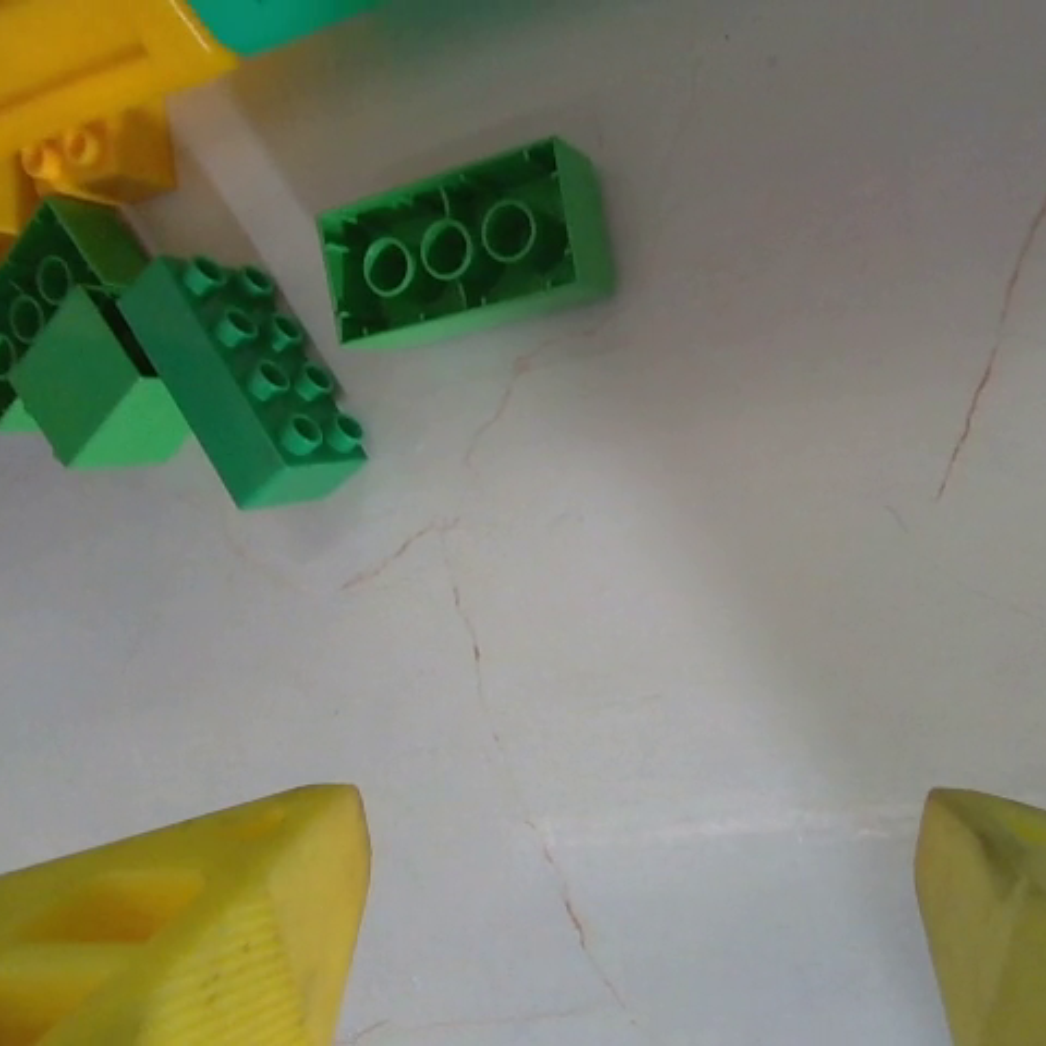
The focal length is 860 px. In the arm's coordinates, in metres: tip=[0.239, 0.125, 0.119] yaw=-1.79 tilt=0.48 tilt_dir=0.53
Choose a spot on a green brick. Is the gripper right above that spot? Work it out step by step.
Green brick: pixel (86, 382)
Spot straight below the gripper: (801, 617)
Gap right in the image ≈ -0.180 m
Gap up in the image ≈ 0.053 m
Image right, in the arm's axes = (cos(yaw), sin(yaw)) = (cos(-1.79), sin(-1.79)) = (-0.217, -0.976)
Image up, in the arm's axes = (-sin(yaw), cos(yaw)) = (0.976, -0.217)
Move = gap right × image right + gap up × image up = -0.180 × (-0.217, -0.976) + 0.053 × (0.976, -0.217) = (0.091, 0.164) m
Target = tip + move = (0.239, 0.125) + (0.091, 0.164) = (0.330, 0.289) m
Distance to move = √(0.091² + 0.164²) = 0.188 m
Lined up (within 0.02 m)? 0.188 ≥ 0.02, so no
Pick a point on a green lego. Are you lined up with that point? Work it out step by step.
Green lego: pixel (484, 245)
Spot straight below the gripper: (801, 617)
Gap right in the image ≈ -0.067 m
Gap up in the image ≈ 0.081 m
Image right, in the arm's axes = (cos(yaw), sin(yaw)) = (cos(-1.79), sin(-1.79)) = (-0.217, -0.976)
Image up, in the arm's axes = (-sin(yaw), cos(yaw)) = (0.976, -0.217)
Move = gap right × image right + gap up × image up = -0.067 × (-0.217, -0.976) + 0.081 × (0.976, -0.217) = (0.094, 0.048) m
Target = tip + move = (0.239, 0.125) + (0.094, 0.048) = (0.333, 0.173) m
Distance to move = √(0.094² + 0.048²) = 0.106 m
Lined up (within 0.02 m)? 0.106 ≥ 0.02, so no
